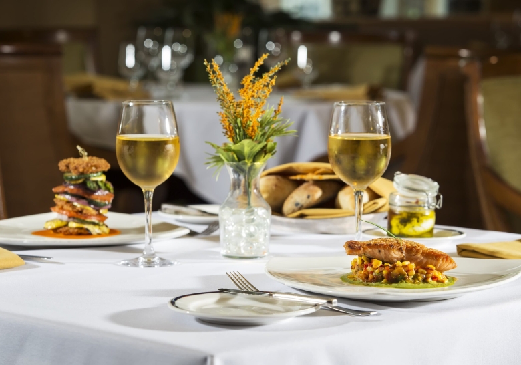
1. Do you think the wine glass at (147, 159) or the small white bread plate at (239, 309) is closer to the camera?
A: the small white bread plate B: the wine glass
A
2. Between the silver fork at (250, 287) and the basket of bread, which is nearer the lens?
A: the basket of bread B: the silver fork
B
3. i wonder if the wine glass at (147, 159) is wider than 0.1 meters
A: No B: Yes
A
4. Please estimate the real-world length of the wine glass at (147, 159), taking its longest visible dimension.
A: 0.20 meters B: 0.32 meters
A
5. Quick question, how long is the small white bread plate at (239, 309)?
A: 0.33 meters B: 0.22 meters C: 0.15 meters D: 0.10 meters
C
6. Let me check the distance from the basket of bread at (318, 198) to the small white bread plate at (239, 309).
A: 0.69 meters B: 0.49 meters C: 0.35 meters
B
